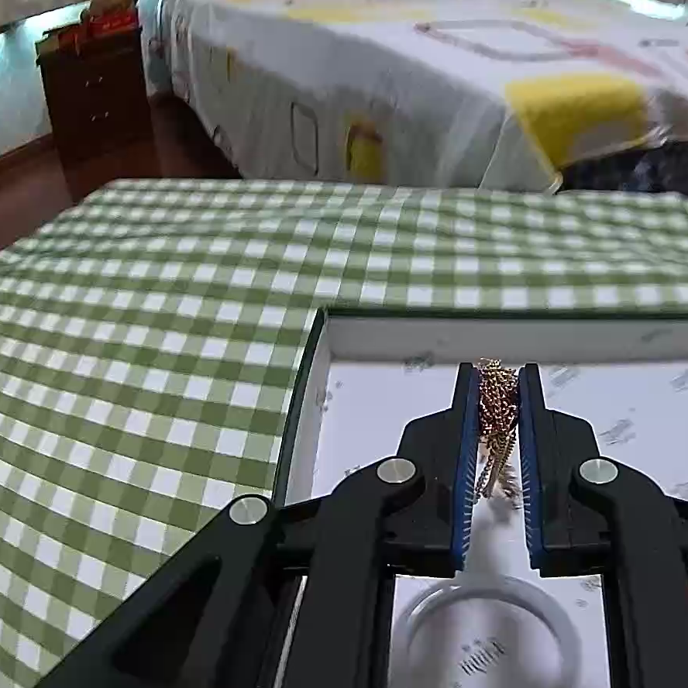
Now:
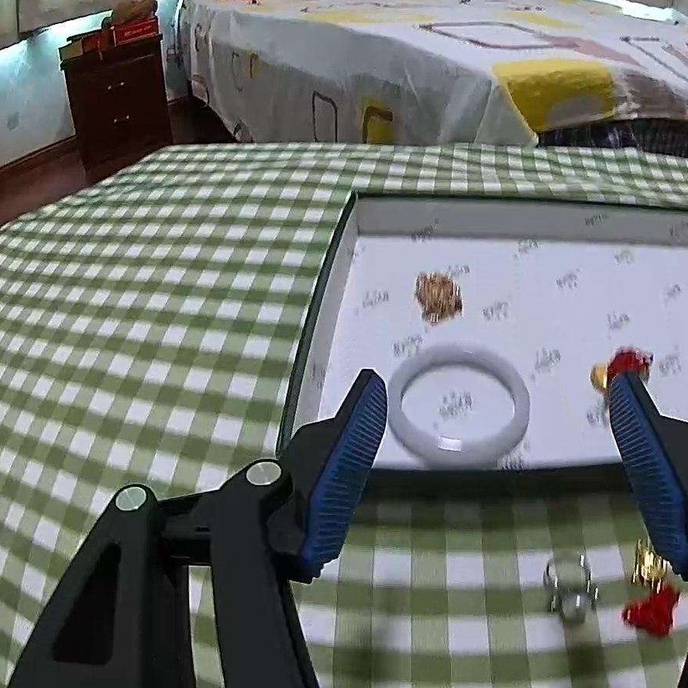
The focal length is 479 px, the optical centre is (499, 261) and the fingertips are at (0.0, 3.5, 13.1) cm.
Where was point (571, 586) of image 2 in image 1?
out of view
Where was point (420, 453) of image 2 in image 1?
out of view
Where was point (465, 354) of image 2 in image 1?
[491, 586]
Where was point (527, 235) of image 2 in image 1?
[563, 357]
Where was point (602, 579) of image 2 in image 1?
out of view
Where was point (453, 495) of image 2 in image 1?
out of view
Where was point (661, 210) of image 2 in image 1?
out of view
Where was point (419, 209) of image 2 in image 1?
[414, 327]
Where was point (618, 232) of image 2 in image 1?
[679, 347]
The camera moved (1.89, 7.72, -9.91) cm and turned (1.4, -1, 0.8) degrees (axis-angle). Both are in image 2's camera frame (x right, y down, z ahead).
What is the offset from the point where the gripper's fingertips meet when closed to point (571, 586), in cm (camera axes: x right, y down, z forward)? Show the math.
Same point in image 1: out of view, so can't triangulate
Depth ≈ 15.7 cm
Right of the camera ≈ 2.9 cm
Down from the camera ≈ 13.0 cm
Offset = (right, down, depth) - fingertips = (2.9, 13.0, 15.7) - (0.0, 3.5, 13.1) = (2.9, 9.5, 2.6) cm
If I closed now, would that point be between the fingertips? no
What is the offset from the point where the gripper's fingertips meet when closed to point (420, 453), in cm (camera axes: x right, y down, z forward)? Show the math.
Same point in image 1: out of view, so can't triangulate
Depth ≈ 19.9 cm
Right of the camera ≈ -3.5 cm
Down from the camera ≈ 8.6 cm
Offset = (right, down, depth) - fingertips = (-3.5, 8.6, 19.9) - (0.0, 3.5, 13.1) = (-3.5, 5.1, 6.8) cm
If I closed now, would that point be between the fingertips? no
